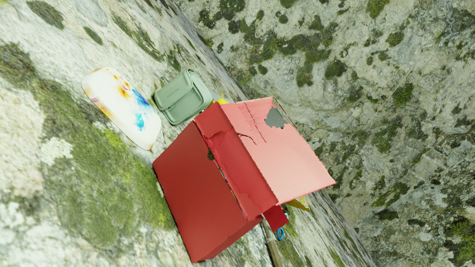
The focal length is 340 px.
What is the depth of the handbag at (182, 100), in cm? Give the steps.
Opposite edges: (163, 113), (203, 82)
Actual size parallel to the image plane ≈ 13.0 cm
Size in the image = √((203 - 163)² + (113 - 82)²) = 51 px
Depth = focal length · actual size / size in the image = 340 · 13.0 / 51 = 86.7 cm
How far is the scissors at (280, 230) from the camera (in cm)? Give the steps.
Opposite edges: (288, 215), (276, 239)
Actual size parallel to the image plane ≈ 7.9 cm
Size in the image = √((288 - 276)² + (239 - 215)²) = 27 px
Depth = focal length · actual size / size in the image = 340 · 7.9 / 27 = 99.5 cm
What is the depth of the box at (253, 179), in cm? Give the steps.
Opposite edges: (178, 231), (305, 140)
Actual size parallel to the image plane ≈ 26.7 cm
Size in the image = √((305 - 178)² + (231 - 140)²) = 156 px
Depth = focal length · actual size / size in the image = 340 · 26.7 / 156 = 58.2 cm
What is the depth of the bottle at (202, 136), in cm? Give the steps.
Opposite edges: (194, 121), (208, 148)
Actual size parallel to the image plane ≈ 8.7 cm
Size in the image = √((208 - 194)² + (148 - 121)²) = 30 px
Depth = focal length · actual size / size in the image = 340 · 8.7 / 30 = 98.6 cm
